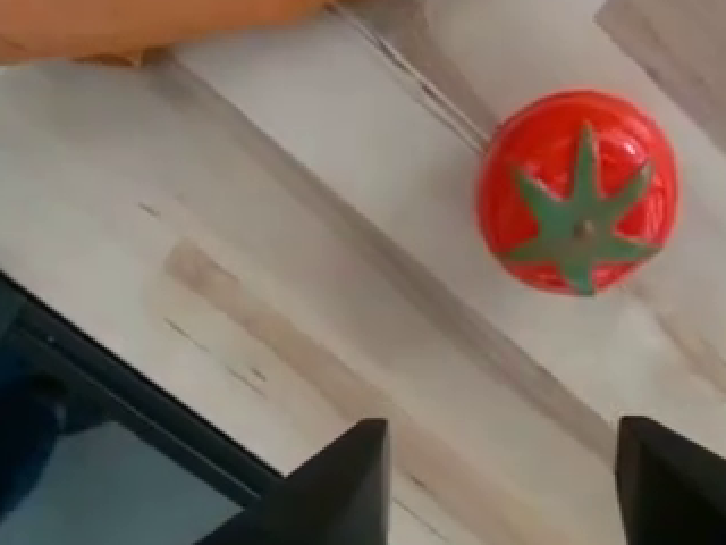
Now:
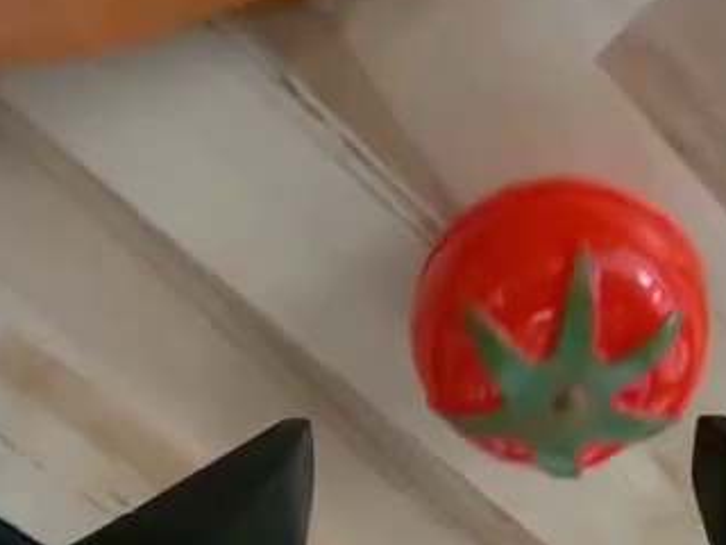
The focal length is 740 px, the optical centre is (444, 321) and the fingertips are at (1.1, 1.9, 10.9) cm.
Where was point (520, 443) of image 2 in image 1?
[552, 268]
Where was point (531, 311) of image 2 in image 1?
[555, 169]
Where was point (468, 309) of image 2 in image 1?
[514, 170]
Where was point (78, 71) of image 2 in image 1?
[239, 45]
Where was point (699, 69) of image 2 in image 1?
[665, 21]
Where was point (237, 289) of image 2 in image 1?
[344, 196]
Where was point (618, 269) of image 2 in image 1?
[611, 140]
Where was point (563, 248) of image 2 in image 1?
[573, 129]
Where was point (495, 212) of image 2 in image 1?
[529, 112]
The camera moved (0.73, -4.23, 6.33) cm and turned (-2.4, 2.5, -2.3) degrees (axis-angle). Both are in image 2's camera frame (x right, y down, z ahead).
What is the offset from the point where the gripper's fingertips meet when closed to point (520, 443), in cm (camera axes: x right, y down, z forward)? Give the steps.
Same point in image 1: (552, 268)
Lens distortion: small
With the camera's turn undone = (552, 268) rotated by (2.4, -2.5, 2.3) degrees = (522, 241)
Disparity in y = 241 - 443 = -202 px
Pixels from centre = 241 - 321 = -80 px
Depth = (focal length * move down - pixels from centre * move ahead) / disparity = (740 * (-4.23) - (-80) * 6.33) / (-202) = (-3130.2 - (-506.4)) / (-202) = -2623.8 / (-202) = 13.0 cm
Right of the camera = (x - centre x) * depth / focal length = (520 - 444) * 13.0 / 740 = 1.3 cm
Down from the camera = (y - centre y) * depth / focal length = (443 - 321) * 13.0 / 740 = 2.1 cm
Offset = (right, down, depth) - fingertips = (1.3, 2.1, 13.0) - (1.1, 1.9, 10.9) = (0.2, 0.2, 2.1) cm
Between the fingers? no
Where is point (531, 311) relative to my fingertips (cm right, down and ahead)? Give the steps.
Same point in image 1: (555, 169)
Lens distortion: small
With the camera's turn undone = (555, 169) rotated by (2.4, -2.5, 2.3) degrees = (530, 141)
Disparity in y = 141 - 311 = -170 px
Pixels from centre = 141 - 321 = -180 px
Depth = (focal length * move down - pixels from centre * move ahead) / disparity = (740 * (-4.23) - (-180) * 6.33) / (-170) = (-3130.2 - (-1139.4)) / (-170) = -1990.8 / (-170) = 11.7 cm
Right of the camera = (x - centre x) * depth / focal length = (531 - 444) * 11.7 / 740 = 1.4 cm
Down from the camera = (y - centre y) * depth / focal length = (311 - 321) * 11.7 / 740 = -0.2 cm
Offset = (right, down, depth) - fingertips = (1.4, -0.2, 11.7) - (1.1, 1.9, 10.9) = (0.3, -2.1, 0.8) cm
Between the fingers? maybe
